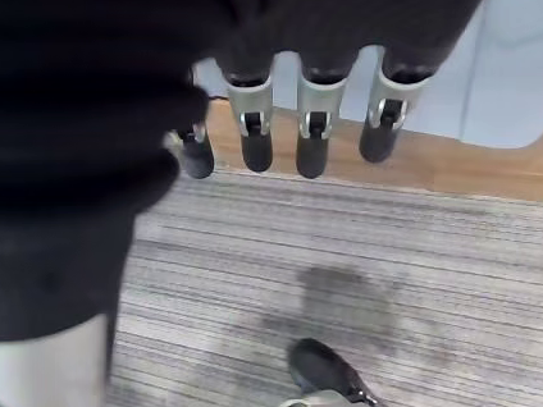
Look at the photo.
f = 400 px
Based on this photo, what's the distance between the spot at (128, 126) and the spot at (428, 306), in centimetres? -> 56.4cm.
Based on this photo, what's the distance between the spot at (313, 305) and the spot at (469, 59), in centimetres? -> 38.8cm.
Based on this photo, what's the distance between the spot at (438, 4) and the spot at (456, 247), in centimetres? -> 54.1cm.
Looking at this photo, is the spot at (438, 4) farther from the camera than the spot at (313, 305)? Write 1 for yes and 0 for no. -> 0
